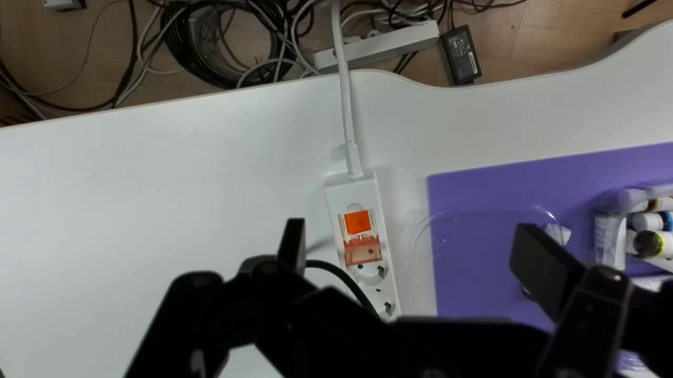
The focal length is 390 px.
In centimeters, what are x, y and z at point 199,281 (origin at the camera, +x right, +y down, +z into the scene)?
(-3.8, 2.5, 10.5)

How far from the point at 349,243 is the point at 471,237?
0.427ft

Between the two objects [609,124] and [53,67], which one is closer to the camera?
[609,124]

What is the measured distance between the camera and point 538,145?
14.19 inches

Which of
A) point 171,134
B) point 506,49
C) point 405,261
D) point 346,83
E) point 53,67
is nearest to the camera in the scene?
point 346,83

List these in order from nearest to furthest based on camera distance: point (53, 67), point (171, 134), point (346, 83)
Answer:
point (346, 83)
point (171, 134)
point (53, 67)

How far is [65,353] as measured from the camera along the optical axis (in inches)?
17.38

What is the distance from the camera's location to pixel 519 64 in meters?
1.042

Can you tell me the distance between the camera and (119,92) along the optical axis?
3.763ft

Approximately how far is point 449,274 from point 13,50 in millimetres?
1386

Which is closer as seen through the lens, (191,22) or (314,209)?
(314,209)

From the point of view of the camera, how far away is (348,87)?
341 mm

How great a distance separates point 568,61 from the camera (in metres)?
1.038

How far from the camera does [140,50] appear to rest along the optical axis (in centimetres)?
110.2

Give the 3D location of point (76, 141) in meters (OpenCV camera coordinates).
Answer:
(-0.249, -0.047, 0.368)

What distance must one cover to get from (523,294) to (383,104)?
24.4cm

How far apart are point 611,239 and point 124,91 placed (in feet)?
4.039

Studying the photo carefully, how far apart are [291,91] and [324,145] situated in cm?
5.7

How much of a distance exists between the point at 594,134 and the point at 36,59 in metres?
1.409

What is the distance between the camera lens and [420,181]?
1.224ft

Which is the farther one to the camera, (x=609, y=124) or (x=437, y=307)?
(x=437, y=307)

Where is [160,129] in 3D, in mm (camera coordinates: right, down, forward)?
(-167, -58, 362)

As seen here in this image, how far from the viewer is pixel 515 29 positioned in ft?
3.346
